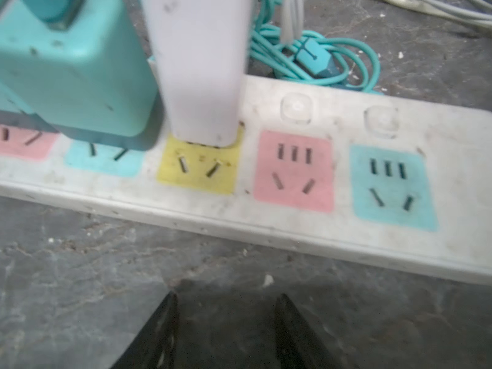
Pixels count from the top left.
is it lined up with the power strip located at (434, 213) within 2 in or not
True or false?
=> false
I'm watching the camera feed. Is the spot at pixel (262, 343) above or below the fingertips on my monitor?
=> below
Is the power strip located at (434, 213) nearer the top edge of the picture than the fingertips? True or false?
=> true
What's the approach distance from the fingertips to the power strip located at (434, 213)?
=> about 11 mm
